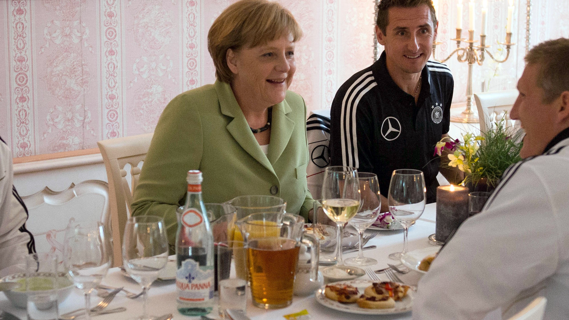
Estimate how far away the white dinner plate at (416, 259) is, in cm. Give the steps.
Edge pixels: (439, 246), (422, 274)
Real size ≈ 8.2 cm
Size in the image = √((439 - 422)² + (274 - 246)²) = 33 px
Focal length ≈ 810 px
Distance = focal length × real size / size in the image = 810 × 8.2 / 33 = 201.3 cm
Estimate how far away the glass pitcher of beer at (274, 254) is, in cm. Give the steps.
Edge pixels: (277, 213), (277, 308)
Real size ≈ 20.1 cm
Size in the image = 308 - 213 = 95 px
Distance = focal length × real size / size in the image = 810 × 20.1 / 95 = 171.4 cm
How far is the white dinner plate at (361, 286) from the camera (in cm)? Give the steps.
Edge pixels: (315, 292), (412, 301)
Real size ≈ 20.2 cm
Size in the image = √((412 - 315)² + (301 - 292)²) = 97 px
Distance = focal length × real size / size in the image = 810 × 20.2 / 97 = 168.7 cm
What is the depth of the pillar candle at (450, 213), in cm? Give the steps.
Edge pixels: (445, 185), (443, 243)
Real size ≈ 15.8 cm
Size in the image = √((445 - 443)² + (243 - 185)²) = 58 px
Distance = focal length × real size / size in the image = 810 × 15.8 / 58 = 220.7 cm
